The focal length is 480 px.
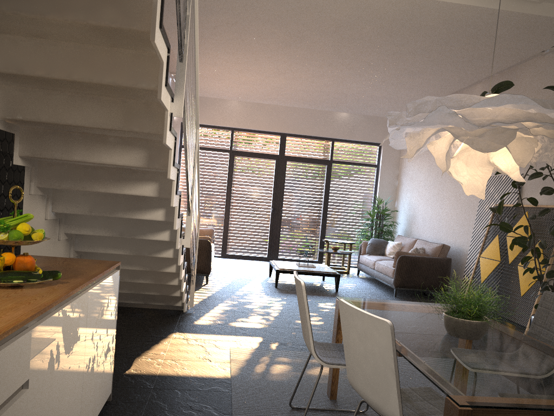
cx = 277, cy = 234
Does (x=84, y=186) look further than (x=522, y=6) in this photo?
No

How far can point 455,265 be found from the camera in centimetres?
802

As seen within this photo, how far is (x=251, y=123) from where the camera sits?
1055 cm

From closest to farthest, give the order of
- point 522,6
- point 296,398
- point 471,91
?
1. point 296,398
2. point 522,6
3. point 471,91

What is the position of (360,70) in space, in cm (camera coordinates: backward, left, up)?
(-719, -125, 245)

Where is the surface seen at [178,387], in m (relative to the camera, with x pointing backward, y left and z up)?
(-3.33, 0.68, -1.06)

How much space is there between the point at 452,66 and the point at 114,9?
5.78 metres

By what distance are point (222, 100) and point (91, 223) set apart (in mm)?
7339

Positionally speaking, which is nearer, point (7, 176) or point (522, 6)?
point (7, 176)

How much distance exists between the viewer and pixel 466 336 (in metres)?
2.49

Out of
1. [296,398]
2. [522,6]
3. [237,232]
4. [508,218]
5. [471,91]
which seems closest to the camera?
[296,398]

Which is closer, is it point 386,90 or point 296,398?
point 296,398

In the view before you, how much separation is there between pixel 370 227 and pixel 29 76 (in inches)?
337

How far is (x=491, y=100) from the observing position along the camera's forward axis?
2044mm

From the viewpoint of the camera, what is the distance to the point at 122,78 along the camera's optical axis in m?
2.23

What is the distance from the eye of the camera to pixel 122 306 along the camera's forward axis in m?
5.49

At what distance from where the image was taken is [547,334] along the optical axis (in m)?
2.99

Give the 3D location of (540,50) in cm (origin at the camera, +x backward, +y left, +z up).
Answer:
(-570, -313, 219)

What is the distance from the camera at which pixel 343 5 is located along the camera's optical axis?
4.93 meters

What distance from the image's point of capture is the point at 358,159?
11053mm

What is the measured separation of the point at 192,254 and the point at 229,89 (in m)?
5.31

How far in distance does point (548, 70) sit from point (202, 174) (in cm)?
693

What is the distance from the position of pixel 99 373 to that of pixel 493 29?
203 inches
